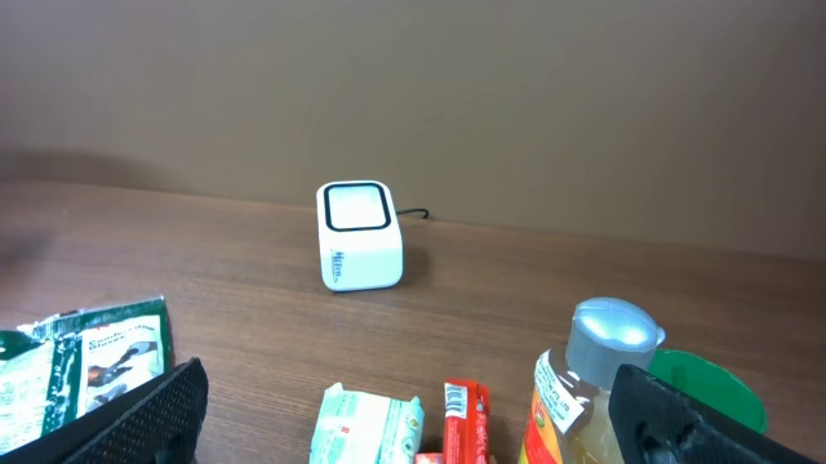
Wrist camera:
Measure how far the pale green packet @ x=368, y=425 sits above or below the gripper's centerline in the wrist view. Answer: Looks like 154 mm down.
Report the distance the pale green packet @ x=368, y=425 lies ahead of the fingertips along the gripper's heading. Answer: That'd be 120 mm.
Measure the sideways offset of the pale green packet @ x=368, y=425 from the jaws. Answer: Approximately 27 mm to the left.
